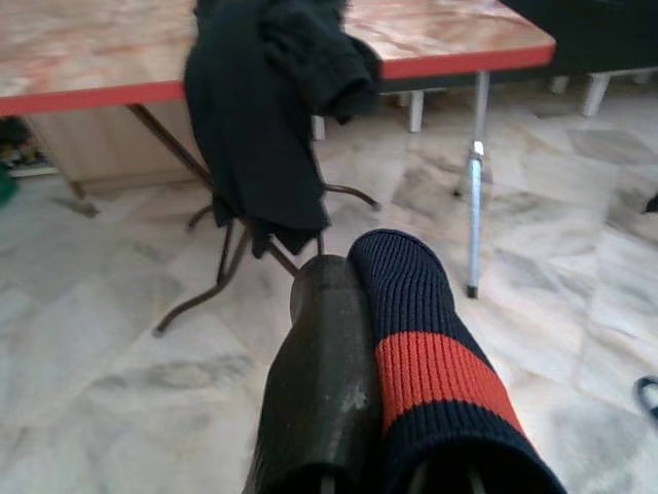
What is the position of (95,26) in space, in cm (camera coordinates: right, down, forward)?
(-31.5, -29.2, 55.4)

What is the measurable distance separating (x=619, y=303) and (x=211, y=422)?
1007mm

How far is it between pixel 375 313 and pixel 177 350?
3.427ft

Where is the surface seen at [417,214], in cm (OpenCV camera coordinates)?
(27.2, -10.1, 133.6)

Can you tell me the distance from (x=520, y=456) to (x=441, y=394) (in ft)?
0.056

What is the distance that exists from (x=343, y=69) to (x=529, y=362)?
83.2cm

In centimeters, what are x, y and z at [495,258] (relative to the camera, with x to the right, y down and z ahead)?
(45.5, 3.5, 117.4)

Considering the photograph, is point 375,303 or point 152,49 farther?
point 152,49

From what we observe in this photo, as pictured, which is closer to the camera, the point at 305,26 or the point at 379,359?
the point at 379,359

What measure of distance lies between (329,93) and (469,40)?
168mm

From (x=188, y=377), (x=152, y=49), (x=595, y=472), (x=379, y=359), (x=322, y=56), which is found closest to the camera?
(x=379, y=359)

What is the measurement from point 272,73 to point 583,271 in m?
1.059

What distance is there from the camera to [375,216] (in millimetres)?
1340

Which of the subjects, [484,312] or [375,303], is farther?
[484,312]

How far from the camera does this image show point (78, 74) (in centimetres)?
43.2

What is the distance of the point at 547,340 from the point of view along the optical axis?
0.975m

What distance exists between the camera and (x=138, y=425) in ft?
2.924

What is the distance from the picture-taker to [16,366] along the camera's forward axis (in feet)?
3.330

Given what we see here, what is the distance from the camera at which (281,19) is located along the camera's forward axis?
38.0cm

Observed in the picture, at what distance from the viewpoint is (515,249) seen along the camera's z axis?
1196 millimetres

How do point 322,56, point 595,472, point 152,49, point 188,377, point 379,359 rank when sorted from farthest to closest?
point 188,377 > point 595,472 > point 152,49 > point 322,56 > point 379,359

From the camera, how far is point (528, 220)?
1281 mm

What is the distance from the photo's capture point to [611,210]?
1291mm
